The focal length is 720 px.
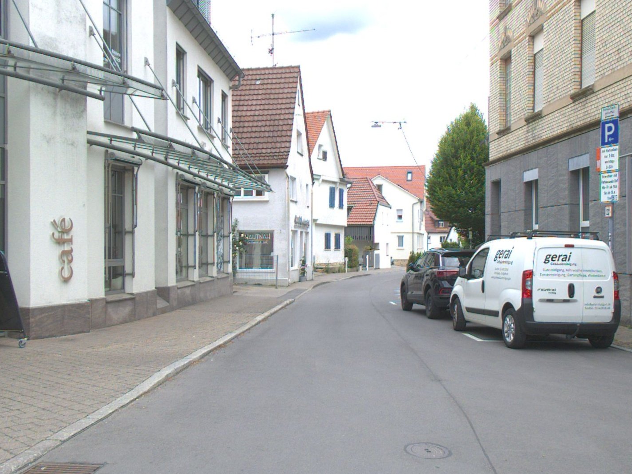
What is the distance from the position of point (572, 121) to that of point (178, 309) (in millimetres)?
10238

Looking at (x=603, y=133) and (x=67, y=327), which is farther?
(x=603, y=133)

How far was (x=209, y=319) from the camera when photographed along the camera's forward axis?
15450mm

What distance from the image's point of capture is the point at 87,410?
267 inches

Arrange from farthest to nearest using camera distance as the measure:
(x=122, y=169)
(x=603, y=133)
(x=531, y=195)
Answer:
(x=531, y=195) > (x=122, y=169) > (x=603, y=133)

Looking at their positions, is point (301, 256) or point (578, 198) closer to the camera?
point (578, 198)

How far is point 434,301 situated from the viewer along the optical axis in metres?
15.9

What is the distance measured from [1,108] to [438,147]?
38.0 m

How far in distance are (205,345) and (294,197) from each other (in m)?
22.4

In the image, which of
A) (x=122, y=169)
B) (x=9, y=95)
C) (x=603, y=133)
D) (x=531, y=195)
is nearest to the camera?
(x=9, y=95)

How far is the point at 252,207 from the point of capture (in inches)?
1226

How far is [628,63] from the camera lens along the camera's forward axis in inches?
558

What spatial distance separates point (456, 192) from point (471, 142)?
11.5ft

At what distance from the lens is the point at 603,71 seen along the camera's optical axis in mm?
15257

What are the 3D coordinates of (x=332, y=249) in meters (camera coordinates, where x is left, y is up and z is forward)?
(-1.14, -0.85, 49.73)

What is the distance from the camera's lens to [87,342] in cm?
1129

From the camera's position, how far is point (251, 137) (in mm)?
32135

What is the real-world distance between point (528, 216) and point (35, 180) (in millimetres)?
13153

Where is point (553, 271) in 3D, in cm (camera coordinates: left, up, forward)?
(-364, -50, 1100)

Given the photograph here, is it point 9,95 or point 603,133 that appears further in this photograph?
point 603,133

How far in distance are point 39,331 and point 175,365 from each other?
3484 mm

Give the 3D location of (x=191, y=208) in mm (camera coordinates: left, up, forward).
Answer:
(3344, 738, 19311)

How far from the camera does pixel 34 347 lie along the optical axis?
10.5 metres
